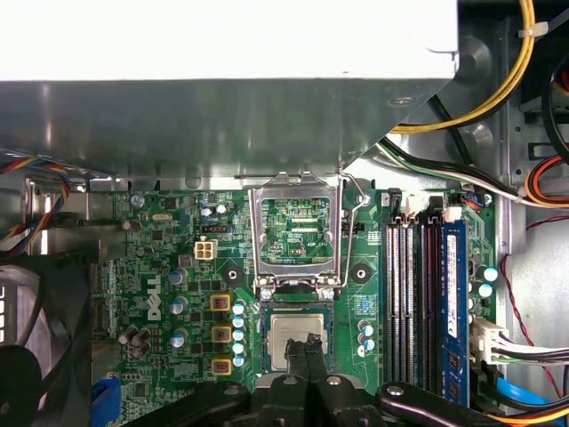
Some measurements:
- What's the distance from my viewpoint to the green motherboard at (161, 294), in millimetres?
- 208 millimetres
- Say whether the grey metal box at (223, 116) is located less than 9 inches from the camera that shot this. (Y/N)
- Y
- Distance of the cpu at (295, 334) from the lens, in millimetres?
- 202 millimetres
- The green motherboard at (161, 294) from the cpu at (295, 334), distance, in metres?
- 0.082 metres
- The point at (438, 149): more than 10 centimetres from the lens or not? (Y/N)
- Y
